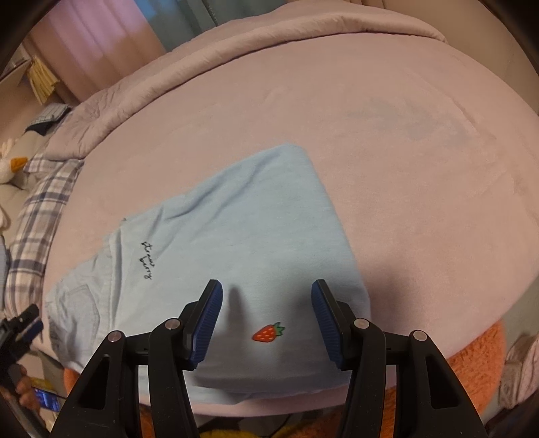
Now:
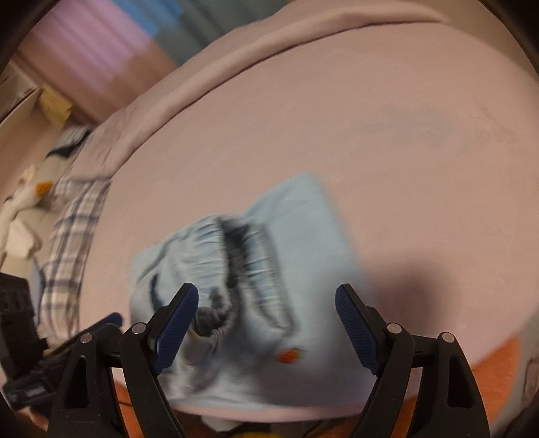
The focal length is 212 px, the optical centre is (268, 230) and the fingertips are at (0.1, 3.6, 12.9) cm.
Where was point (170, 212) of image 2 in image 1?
[142, 187]
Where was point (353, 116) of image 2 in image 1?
[339, 104]
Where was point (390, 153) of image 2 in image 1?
[374, 139]
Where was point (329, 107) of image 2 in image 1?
[316, 95]
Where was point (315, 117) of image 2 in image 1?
[301, 103]
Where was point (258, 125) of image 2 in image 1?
[242, 107]
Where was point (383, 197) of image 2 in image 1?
[366, 177]
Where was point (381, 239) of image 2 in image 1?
[363, 215]
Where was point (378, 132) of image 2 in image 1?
[363, 120]
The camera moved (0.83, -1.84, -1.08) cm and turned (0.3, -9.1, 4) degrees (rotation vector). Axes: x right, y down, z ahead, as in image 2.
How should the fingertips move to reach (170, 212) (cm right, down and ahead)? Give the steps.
Same point in image 1: (142, 187)
Lens distortion: too large to triangulate
Depth by eye ≈ 27.1 cm
Right of the camera ≈ -13.7 cm
Down from the camera ≈ -2.5 cm
Offset = (right, down, depth) − fingertips = (-13.7, -2.5, 27.1) − (0.1, 3.6, 12.9) = (-13.8, -6.1, 14.2) cm
Between the fingers? no
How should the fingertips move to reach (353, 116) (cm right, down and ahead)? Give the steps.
Same point in image 1: (339, 104)
Lens distortion: too large to triangulate
Depth by eye ≈ 19.8 cm
Right of the camera ≈ 9.4 cm
Down from the camera ≈ -12.8 cm
Offset = (right, down, depth) − fingertips = (9.4, -12.8, 19.8) − (0.1, 3.6, 12.9) = (9.3, -16.4, 6.9) cm
Between the fingers? no
